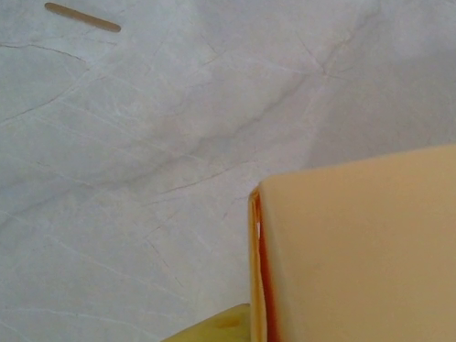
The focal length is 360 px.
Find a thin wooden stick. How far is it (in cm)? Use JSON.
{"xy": [82, 17], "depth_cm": 17.9}
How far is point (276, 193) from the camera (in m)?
0.156
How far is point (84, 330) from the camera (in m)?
0.146
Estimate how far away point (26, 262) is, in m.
0.151
